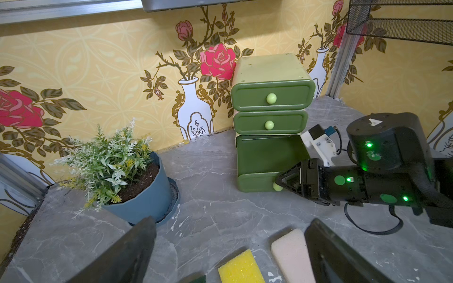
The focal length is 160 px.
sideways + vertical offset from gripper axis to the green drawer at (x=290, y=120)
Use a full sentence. In the gripper's own frame, pointing the fingers straight at the green drawer at (x=290, y=120) calls for a shift of 16.4 centimetres to the right and 6.3 centimetres down.
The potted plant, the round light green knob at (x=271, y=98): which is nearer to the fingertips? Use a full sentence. For the potted plant versus the round light green knob at (x=271, y=98), the item nearer the tool tip is the potted plant.
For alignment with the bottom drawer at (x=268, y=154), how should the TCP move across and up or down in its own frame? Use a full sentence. The in-plane displacement from the gripper axis to the bottom drawer at (x=268, y=154) amounts to 10.5 centimetres to the right and 13.6 centimetres down.
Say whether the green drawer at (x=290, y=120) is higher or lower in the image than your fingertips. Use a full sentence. In the image, the green drawer at (x=290, y=120) appears higher than the fingertips.
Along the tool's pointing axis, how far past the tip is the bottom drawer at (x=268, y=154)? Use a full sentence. Counting only the direction the gripper points, the bottom drawer at (x=268, y=154) is ahead of the jaw tips by 28.6 centimetres.
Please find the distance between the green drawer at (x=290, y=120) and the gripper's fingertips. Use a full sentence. From the end effector fingertips to the green drawer at (x=290, y=120) it is 37.1 centimetres.
